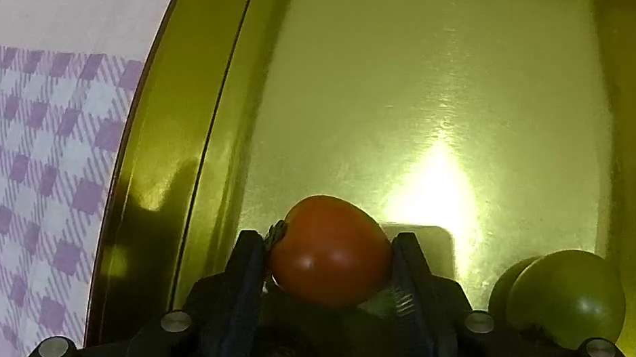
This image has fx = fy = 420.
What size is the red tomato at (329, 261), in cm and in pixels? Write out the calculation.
True span ≈ 2.8 cm
Endpoints: (311, 302), (355, 207)
Span in the image = √((355 - 311)² + (302 - 207)²) = 105 px
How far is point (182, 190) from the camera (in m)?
0.129
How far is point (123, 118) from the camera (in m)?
0.154
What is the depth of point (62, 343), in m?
0.061
